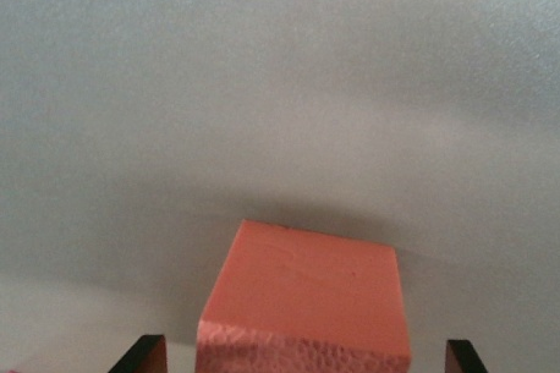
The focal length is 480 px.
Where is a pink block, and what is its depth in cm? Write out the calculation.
Position in the image: (303, 356)
Edge pixels: (196, 343), (408, 362)
Apparent size = √((408 - 196)² + (362 - 343)²) = 213 px
Actual size ≈ 5.8 cm
Depth = focal length · actual size / apparent size = 480 · 5.8 / 213 = 13.1 cm
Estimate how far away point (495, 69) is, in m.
0.160
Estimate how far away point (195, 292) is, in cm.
19.7
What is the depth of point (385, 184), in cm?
17.7
